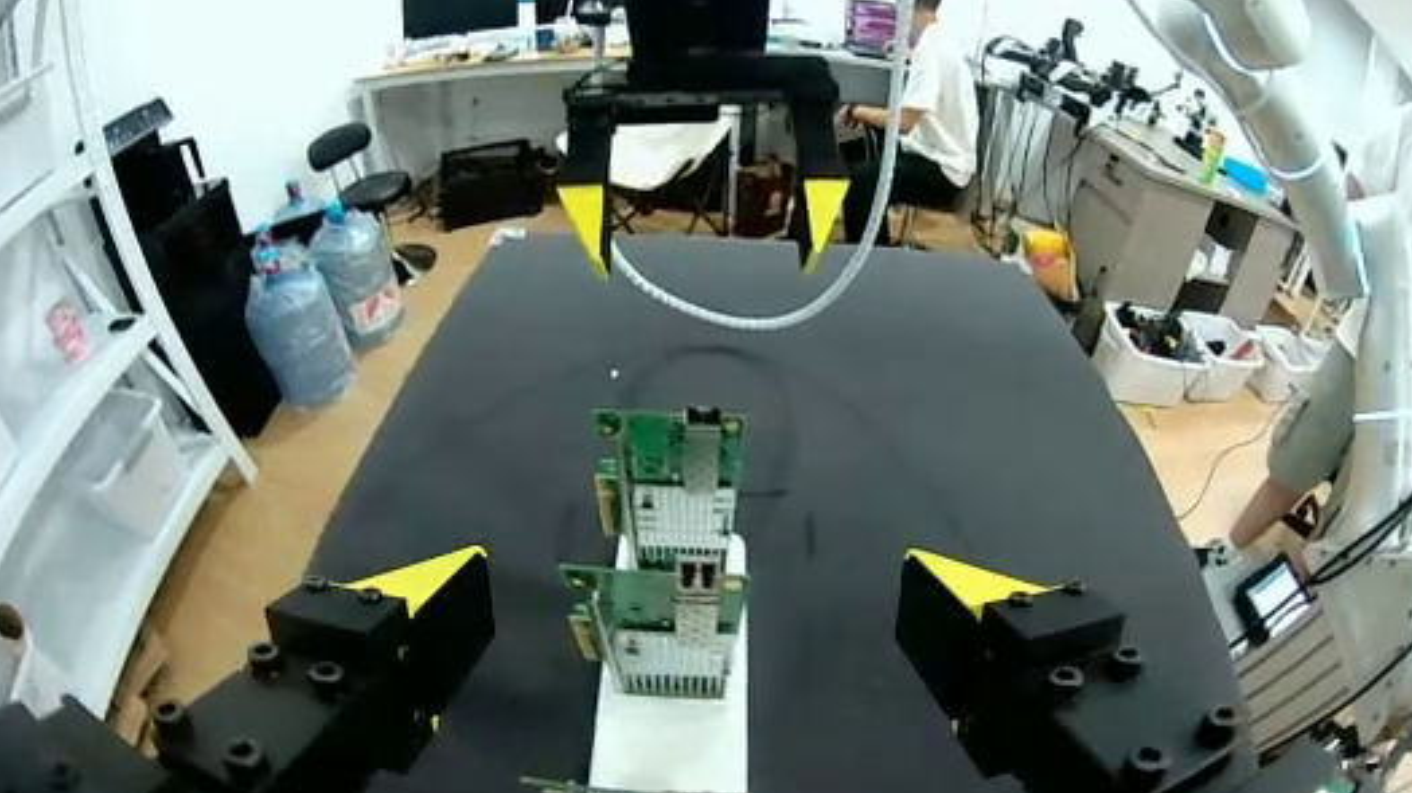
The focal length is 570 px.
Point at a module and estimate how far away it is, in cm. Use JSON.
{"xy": [671, 474], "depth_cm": 25.8}
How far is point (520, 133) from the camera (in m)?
2.910
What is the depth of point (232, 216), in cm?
118.4
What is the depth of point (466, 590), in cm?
9.1
